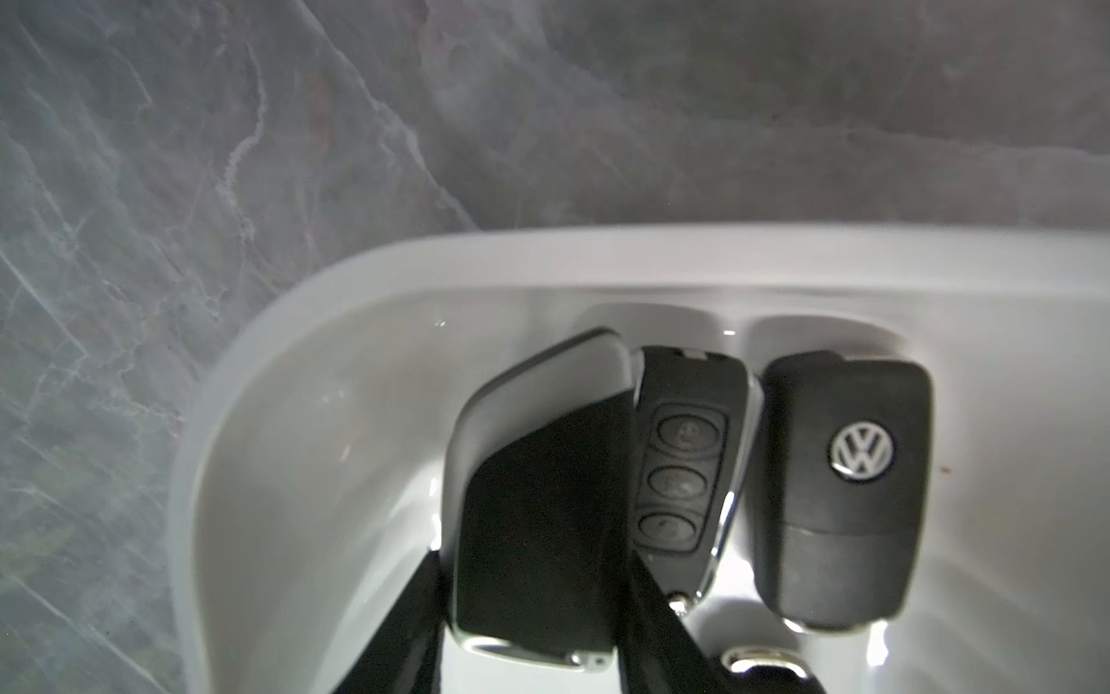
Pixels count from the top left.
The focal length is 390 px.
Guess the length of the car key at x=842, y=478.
6.2 centimetres.
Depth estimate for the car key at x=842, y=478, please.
8.9 centimetres.
